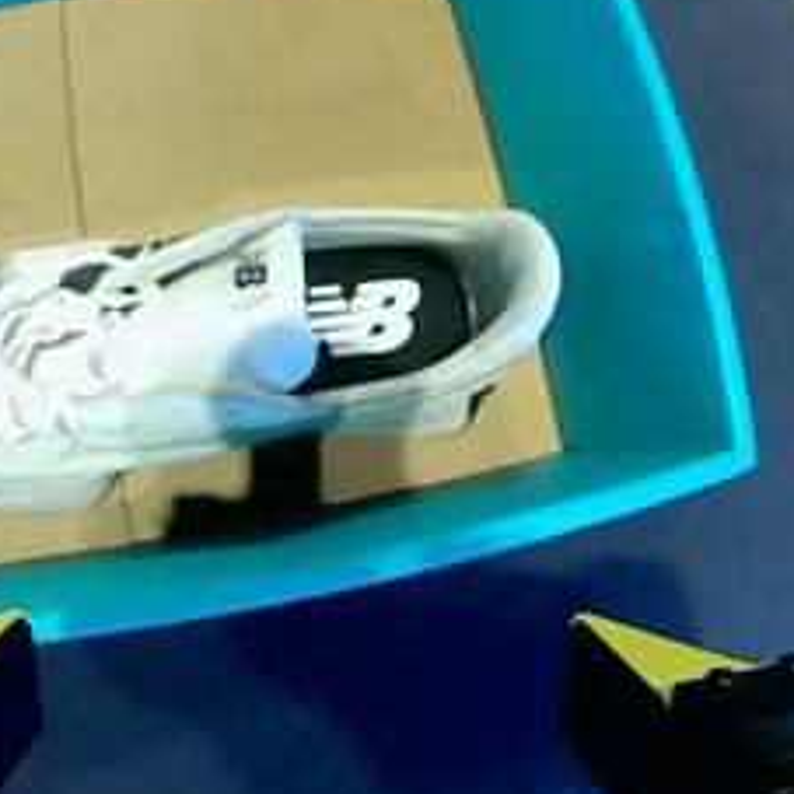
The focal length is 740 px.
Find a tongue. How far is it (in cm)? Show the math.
Position in the image: (229, 323)
Opposite edges: (213, 257), (213, 390)
Apparent span = 390 - 257 = 133 px
Actual span ≈ 4.3 cm
Depth = focal length × actual span / apparent span = 740 × 4.3 / 133 = 23.9 cm
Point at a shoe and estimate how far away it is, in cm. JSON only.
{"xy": [12, 383], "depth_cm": 23.6}
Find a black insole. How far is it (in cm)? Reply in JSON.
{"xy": [390, 313], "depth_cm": 29.2}
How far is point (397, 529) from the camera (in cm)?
22.6
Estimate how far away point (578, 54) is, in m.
0.269
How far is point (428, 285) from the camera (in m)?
0.293
